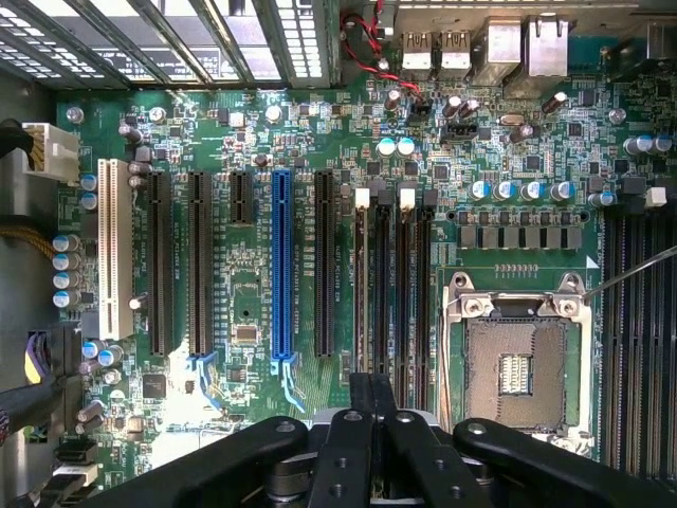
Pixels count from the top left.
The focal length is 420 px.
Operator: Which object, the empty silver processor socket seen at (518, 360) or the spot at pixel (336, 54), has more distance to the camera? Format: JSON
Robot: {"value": "empty silver processor socket seen at (518, 360)"}
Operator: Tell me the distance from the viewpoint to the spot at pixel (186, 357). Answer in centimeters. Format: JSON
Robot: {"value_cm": 21.1}
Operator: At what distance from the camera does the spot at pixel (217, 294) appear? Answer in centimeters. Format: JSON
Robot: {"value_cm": 21.1}
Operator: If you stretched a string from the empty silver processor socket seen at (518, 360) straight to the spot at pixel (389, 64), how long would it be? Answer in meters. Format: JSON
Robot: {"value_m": 0.159}
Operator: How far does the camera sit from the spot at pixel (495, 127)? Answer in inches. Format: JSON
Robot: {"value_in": 8.1}
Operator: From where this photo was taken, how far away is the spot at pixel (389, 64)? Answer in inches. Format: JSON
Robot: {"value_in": 7.9}
